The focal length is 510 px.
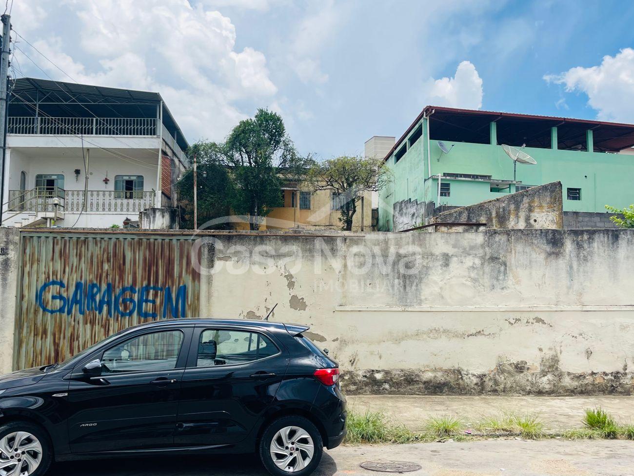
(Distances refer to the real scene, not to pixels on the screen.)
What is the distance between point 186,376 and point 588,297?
748 cm

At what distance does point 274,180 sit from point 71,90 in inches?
397

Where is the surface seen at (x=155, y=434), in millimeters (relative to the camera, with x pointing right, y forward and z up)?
(-1553, 4853, -1883)

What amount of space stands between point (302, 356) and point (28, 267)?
18.5 feet

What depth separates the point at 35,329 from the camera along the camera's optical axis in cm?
826

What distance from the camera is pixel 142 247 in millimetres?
8543

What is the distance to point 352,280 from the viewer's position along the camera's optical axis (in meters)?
8.94

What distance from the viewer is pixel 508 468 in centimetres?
546

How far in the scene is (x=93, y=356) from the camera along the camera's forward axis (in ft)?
16.4

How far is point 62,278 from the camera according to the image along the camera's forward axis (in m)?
8.39

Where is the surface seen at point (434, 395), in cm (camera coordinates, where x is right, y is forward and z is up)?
(203, 883, -273)

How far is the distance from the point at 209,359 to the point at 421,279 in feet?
16.1

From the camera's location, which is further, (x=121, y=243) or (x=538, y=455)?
(x=121, y=243)

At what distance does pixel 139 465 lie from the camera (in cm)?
545

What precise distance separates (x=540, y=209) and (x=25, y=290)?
445 inches

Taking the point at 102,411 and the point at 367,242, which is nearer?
the point at 102,411

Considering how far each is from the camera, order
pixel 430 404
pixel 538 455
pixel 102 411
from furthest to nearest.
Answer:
pixel 430 404 → pixel 538 455 → pixel 102 411

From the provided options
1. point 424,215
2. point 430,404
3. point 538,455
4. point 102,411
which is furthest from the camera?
point 424,215

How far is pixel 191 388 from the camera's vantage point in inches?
194

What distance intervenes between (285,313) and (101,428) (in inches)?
170

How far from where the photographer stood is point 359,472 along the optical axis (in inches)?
210

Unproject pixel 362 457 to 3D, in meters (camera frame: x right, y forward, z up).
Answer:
(0.52, 5.90, -2.54)

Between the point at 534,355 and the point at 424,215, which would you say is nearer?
the point at 534,355
